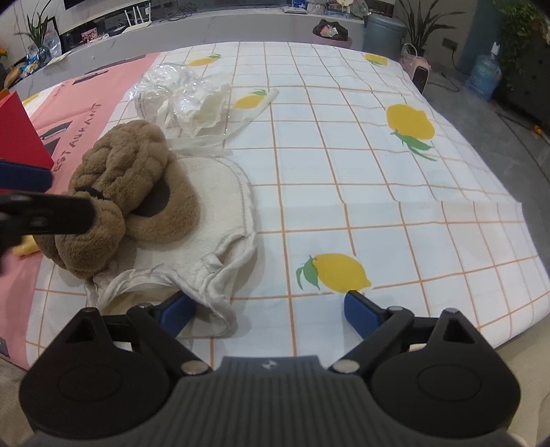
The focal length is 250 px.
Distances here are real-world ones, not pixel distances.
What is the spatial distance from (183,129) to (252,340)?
0.657 feet

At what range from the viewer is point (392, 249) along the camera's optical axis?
0.18 metres

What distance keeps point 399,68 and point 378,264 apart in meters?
0.48

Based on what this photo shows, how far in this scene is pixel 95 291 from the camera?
141mm

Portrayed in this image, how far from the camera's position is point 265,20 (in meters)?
1.15

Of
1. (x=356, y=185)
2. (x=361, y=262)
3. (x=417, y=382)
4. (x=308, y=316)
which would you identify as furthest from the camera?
(x=356, y=185)

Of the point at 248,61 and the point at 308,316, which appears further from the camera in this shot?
the point at 248,61

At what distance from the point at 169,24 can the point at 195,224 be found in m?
1.66

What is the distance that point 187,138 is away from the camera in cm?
24.1

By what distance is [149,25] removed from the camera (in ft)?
3.61

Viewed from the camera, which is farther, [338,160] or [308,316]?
[338,160]

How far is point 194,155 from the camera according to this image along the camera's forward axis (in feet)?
0.75

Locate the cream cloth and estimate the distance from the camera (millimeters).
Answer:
[206, 219], 188 millimeters

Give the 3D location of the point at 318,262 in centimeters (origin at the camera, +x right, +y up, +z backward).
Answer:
(3.3, -2.1, -17.2)

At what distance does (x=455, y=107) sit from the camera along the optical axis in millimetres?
1213

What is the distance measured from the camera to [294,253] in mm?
175

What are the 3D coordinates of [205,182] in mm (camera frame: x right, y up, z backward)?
(-55, 41, -209)

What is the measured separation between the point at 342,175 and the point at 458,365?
0.629 feet
